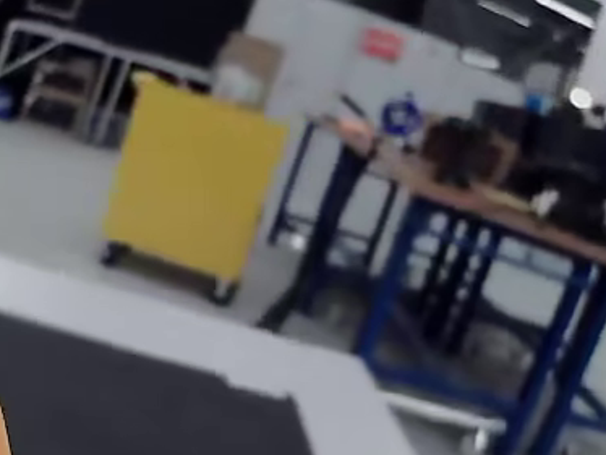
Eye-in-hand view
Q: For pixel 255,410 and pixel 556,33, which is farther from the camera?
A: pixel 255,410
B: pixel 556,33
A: B: pixel 556,33
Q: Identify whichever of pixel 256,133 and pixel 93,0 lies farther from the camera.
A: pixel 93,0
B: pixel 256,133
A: A: pixel 93,0
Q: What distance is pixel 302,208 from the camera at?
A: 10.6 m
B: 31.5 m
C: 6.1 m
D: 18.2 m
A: C: 6.1 m
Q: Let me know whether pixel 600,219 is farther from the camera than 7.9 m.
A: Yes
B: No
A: B: No
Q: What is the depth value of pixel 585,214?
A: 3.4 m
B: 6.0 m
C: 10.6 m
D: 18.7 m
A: A: 3.4 m
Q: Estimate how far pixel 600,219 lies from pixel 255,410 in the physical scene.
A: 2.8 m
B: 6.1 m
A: A: 2.8 m
